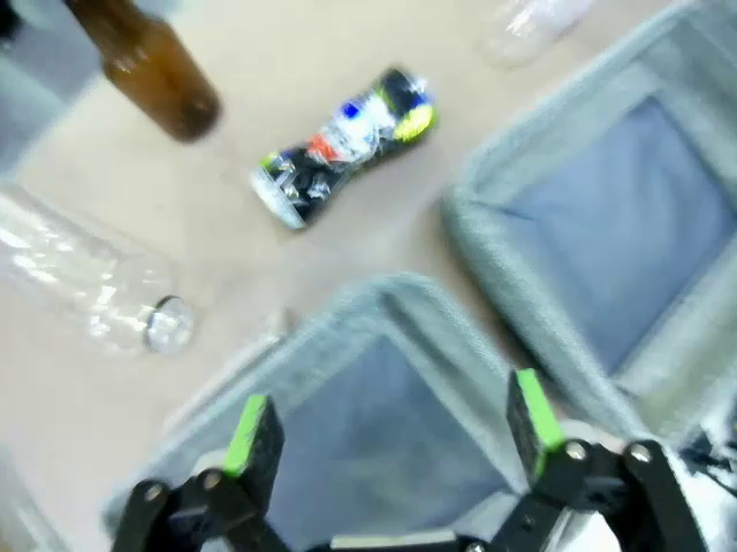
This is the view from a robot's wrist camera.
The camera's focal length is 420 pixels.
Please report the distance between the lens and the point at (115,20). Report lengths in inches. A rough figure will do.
approx. 7 inches
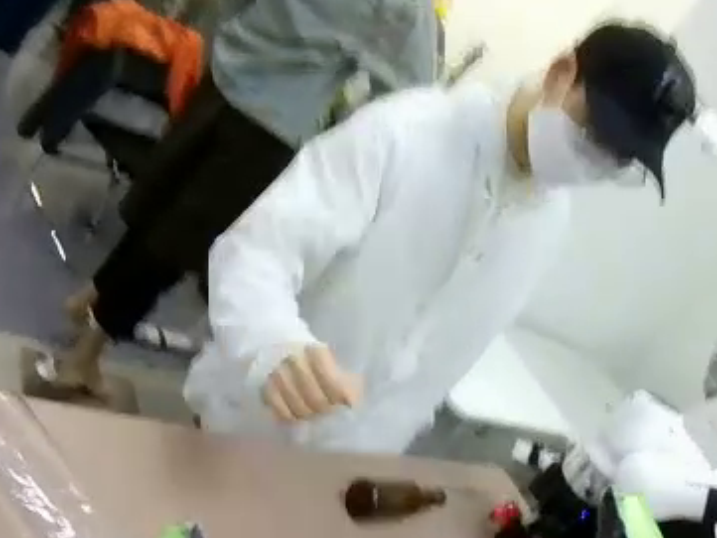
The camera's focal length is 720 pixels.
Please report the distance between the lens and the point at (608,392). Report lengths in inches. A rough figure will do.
approx. 110 inches
